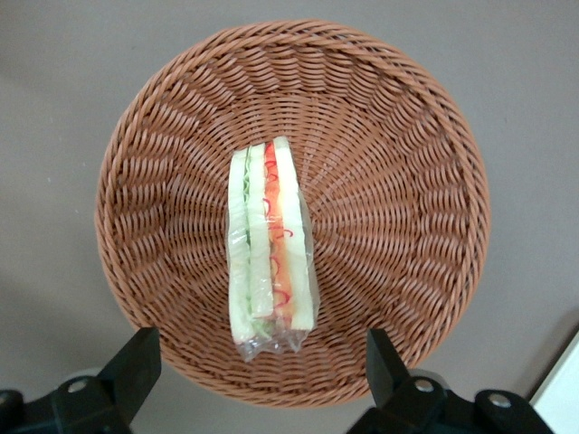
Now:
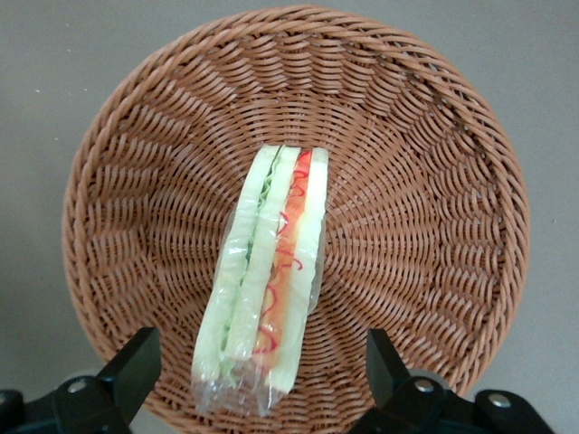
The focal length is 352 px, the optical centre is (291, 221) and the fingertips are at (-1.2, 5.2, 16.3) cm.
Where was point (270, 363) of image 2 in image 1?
[290, 312]
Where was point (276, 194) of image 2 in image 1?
[256, 186]
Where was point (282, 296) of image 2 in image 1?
[283, 260]
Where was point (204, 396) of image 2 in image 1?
[247, 351]
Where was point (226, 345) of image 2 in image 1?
[251, 310]
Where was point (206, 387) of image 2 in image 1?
[247, 345]
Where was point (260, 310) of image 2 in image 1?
[270, 277]
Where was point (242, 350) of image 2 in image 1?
[262, 307]
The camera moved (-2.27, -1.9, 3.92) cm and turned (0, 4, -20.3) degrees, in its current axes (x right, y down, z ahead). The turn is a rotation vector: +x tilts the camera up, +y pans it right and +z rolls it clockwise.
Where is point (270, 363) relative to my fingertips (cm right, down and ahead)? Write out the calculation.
Match in image 1: (290, 312)
Lens distortion: small
Without the rotation = (290, 312) rotated by (0, -4, 20.3) degrees = (234, 302)
Disparity in y = 302 - 363 = -61 px
Pixels from centre = 302 - 221 = 81 px
Depth = (focal length * move down - pixels from centre * move ahead) / disparity = (352 * (-1.9) - 81 * 3.92) / (-61) = (-668.8 - 317.52) / (-61) = -986.32 / (-61) = 16.2 cm
Right of the camera = (x - centre x) * depth / focal length = (270 - 291) * 16.2 / 352 = -1.0 cm
Down from the camera = (y - centre y) * depth / focal length = (363 - 221) * 16.2 / 352 = 6.5 cm
From the fingertips = (right, down, depth) - fingertips = (-1.0, 6.5, 16.2) - (-1.2, 5.2, 16.3) = (0.2, 1.3, -0.1) cm
Is that point where the fingertips would close? maybe
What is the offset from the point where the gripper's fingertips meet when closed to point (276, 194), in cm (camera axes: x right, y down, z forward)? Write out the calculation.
Match in image 1: (256, 186)
Lens distortion: small
Without the rotation = (256, 186) rotated by (0, -4, 20.3) degrees = (246, 171)
Disparity in x = 246 - 276 = -30 px
Pixels from centre = 246 - 291 = -45 px
Depth = (focal length * move right - pixels from centre * move ahead) / disparity = (352 * (-2.27) - (-45) * 3.92) / (-30) = (-799.04 - (-176.4)) / (-30) = -622.64 / (-30) = 20.8 cm
Right of the camera = (x - centre x) * depth / focal length = (276 - 291) * 20.8 / 352 = -0.9 cm
Down from the camera = (y - centre y) * depth / focal length = (194 - 221) * 20.8 / 352 = -1.6 cm
From the fingertips = (right, down, depth) - fingertips = (-0.9, -1.6, 20.8) - (-1.2, 5.2, 16.3) = (0.3, -6.8, 4.5) cm
Is that point where the fingertips would close? no
